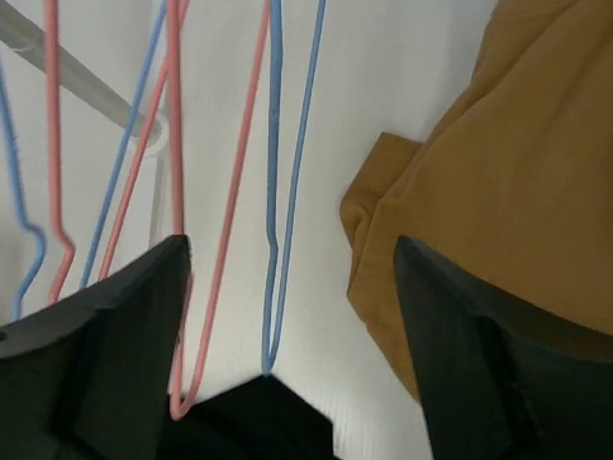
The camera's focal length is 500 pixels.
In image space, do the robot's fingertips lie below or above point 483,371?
above
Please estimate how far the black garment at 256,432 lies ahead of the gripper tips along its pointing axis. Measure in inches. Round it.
around 2 inches
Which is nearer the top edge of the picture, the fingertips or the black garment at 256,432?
the fingertips
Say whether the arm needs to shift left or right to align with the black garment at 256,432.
left
